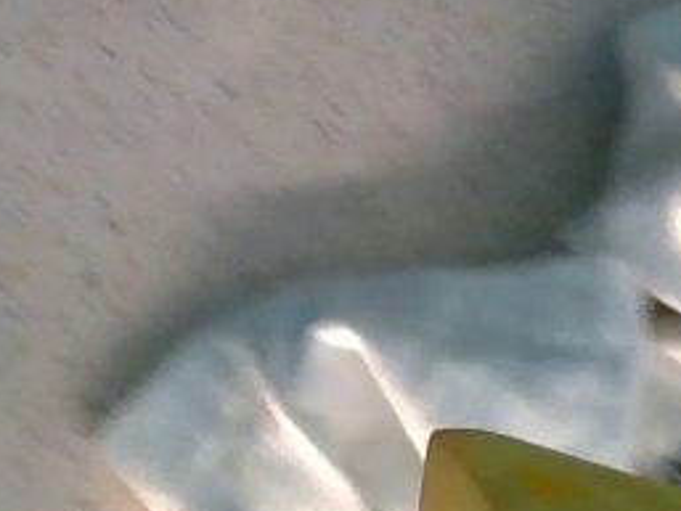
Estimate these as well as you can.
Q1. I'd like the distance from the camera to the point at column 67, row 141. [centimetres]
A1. Depth: 26.1 cm.

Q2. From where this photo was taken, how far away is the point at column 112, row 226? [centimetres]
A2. 26.6 cm or so.

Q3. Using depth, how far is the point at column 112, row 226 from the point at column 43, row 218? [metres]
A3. 0.018 m

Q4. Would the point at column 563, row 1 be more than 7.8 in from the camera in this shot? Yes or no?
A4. yes

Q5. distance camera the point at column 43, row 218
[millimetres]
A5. It's about 259 mm away.

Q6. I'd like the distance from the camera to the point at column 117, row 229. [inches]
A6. The depth is 10.5 in.

